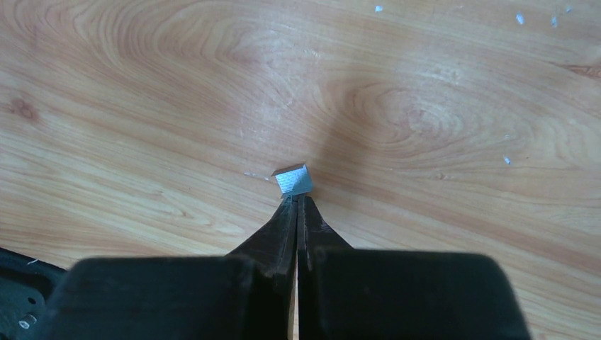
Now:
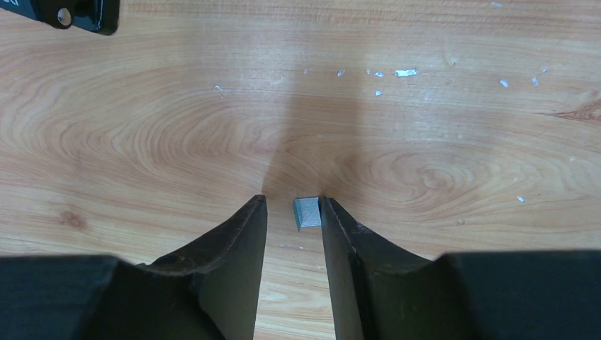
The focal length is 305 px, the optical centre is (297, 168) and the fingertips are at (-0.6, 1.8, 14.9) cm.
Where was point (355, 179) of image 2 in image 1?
[335, 109]
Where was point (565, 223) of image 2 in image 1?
[546, 194]
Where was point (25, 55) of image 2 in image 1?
out of view
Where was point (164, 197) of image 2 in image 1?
[127, 98]
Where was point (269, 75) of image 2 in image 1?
out of view
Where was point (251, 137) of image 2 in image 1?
[230, 40]
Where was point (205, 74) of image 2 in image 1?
out of view
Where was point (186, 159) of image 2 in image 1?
[156, 55]
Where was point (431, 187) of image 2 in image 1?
[415, 131]
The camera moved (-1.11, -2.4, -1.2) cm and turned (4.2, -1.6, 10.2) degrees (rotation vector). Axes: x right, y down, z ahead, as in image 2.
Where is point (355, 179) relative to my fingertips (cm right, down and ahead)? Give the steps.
Same point in image 1: (335, 109)
Lens distortion: small
With the camera's turn undone = (335, 109) rotated by (-4.2, 1.6, -10.2) degrees = (334, 125)
Disparity in y = 125 - 179 = -54 px
Pixels from centre = 125 - 168 = -43 px
Depth = (focal length * move down - pixels from centre * move ahead) / disparity = (305 * (-2.4) - (-43) * (-1.2)) / (-54) = (-732 - 51.6) / (-54) = -783.6 / (-54) = 14.5 cm
Right of the camera = (x - centre x) * depth / focal length = (355 - 297) * 14.5 / 305 = 2.8 cm
Down from the camera = (y - centre y) * depth / focal length = (179 - 168) * 14.5 / 305 = 0.5 cm
Offset = (right, down, depth) - fingertips = (2.8, 0.5, 14.5) - (-0.6, 1.8, 14.9) = (3.4, -1.3, -0.4) cm
Between the fingers? maybe
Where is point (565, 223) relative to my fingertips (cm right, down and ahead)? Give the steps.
Same point in image 1: (546, 194)
Lens distortion: small
With the camera's turn undone = (546, 194) rotated by (-4.2, 1.6, -10.2) degrees = (564, 171)
Disparity in y = 171 - 223 = -52 px
Pixels from centre = 171 - 168 = 3 px
Depth = (focal length * move down - pixels from centre * move ahead) / disparity = (305 * (-2.4) - 3 * (-1.2)) / (-52) = (-732 - (-3.6)) / (-52) = -728.4 / (-52) = 14.0 cm
Right of the camera ~ 12.5 cm
Down from the camera ~ 2.6 cm
Offset = (right, down, depth) - fingertips = (12.5, 2.6, 14.0) - (-0.6, 1.8, 14.9) = (13.1, 0.8, -0.9) cm
Between the fingers? no
